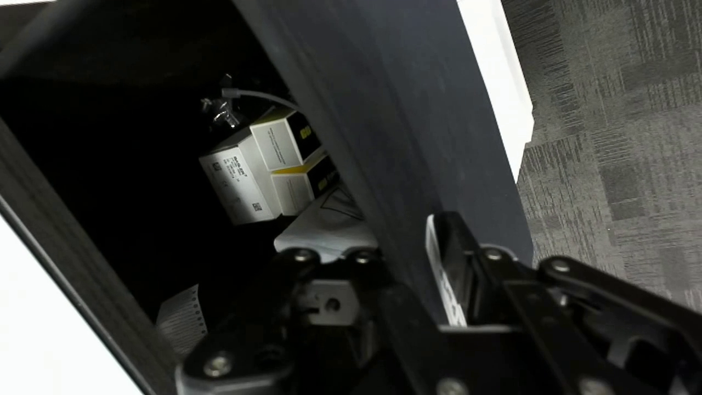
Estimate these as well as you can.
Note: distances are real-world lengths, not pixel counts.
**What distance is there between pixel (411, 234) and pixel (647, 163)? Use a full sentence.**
The Euclidean distance from pixel (411, 234) to pixel (647, 163) measures 1.374 metres.

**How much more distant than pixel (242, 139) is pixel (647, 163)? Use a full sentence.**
Relative to pixel (242, 139), pixel (647, 163) is further back by 0.798 metres.

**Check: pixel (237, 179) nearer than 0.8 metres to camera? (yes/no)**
yes

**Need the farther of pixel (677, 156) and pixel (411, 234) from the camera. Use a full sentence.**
In this photo, of pixel (677, 156) and pixel (411, 234), the more distant one is pixel (677, 156).

